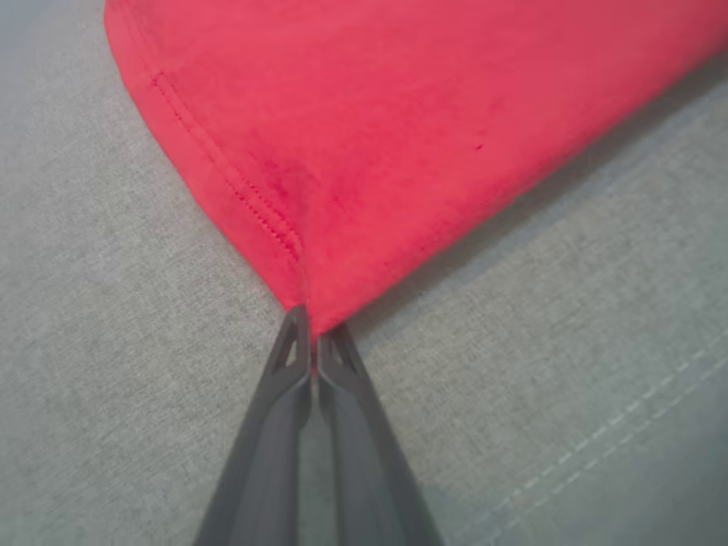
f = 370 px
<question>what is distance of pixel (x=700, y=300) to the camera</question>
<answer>Approx. 0.114m</answer>
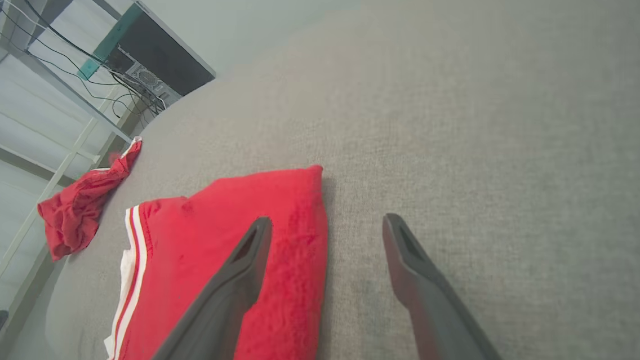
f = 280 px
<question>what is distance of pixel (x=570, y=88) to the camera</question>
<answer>Approx. 0.134m</answer>
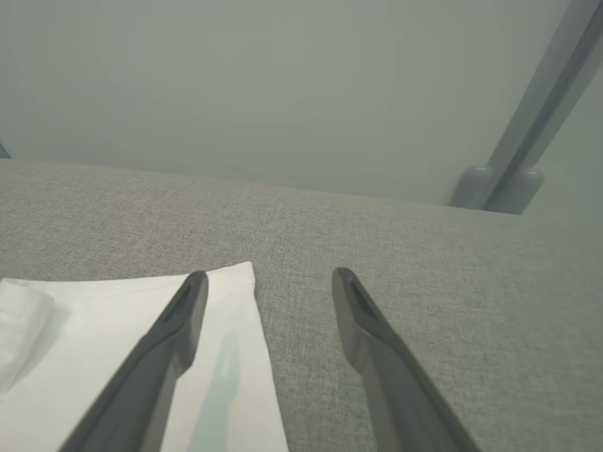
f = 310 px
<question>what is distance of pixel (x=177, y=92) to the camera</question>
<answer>Approx. 0.443m</answer>
